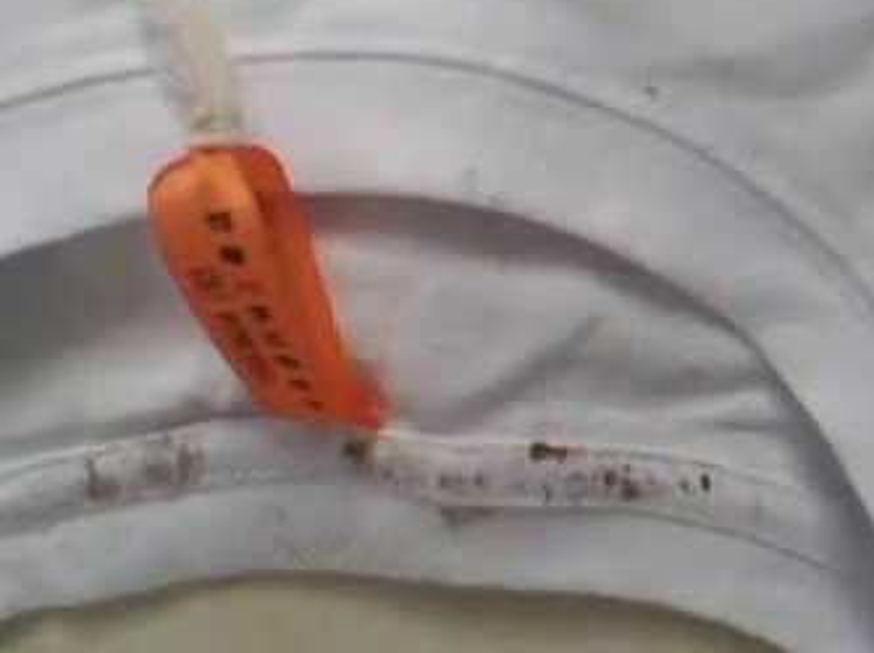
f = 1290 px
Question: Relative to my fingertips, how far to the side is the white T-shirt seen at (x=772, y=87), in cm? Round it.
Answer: Right 4 cm.

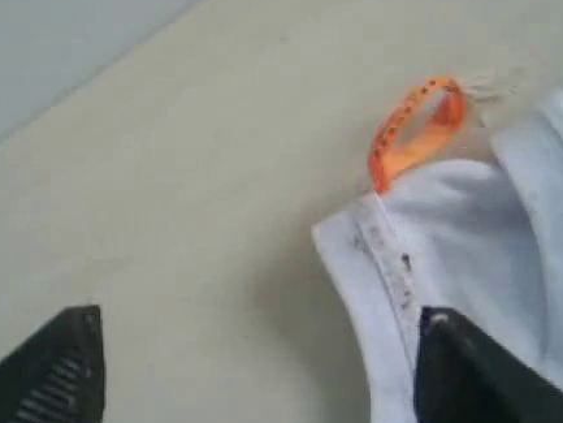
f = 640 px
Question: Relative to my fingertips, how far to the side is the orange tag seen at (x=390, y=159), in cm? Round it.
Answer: Right 5 cm.

